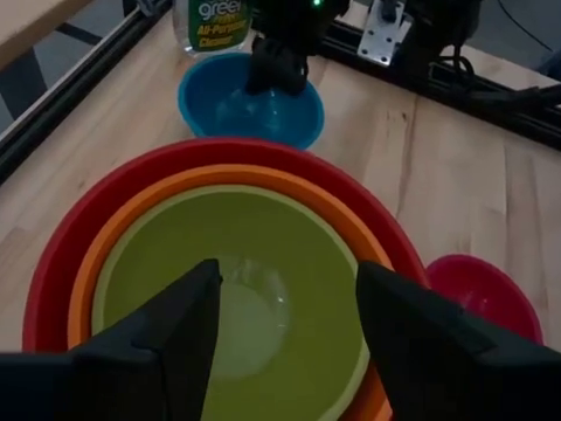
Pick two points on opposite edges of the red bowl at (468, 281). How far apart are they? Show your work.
Actual span: about 10.1 cm
Edge pixels: (431, 263), (536, 315)
Apparent span = sqrt((536 - 431)^2 + (315 - 263)^2) = 117 px
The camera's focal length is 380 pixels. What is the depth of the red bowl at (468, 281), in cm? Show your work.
Distance = focal length * actual span / apparent span = 380 * 10.1 / 117 = 32.8 cm
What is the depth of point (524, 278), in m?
0.418
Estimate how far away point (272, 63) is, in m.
0.338
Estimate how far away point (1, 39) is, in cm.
40.6
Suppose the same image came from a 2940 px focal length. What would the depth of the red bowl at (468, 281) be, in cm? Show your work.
Distance = focal length * actual span / apparent span = 2940 * 10.1 / 117 = 253.8 cm
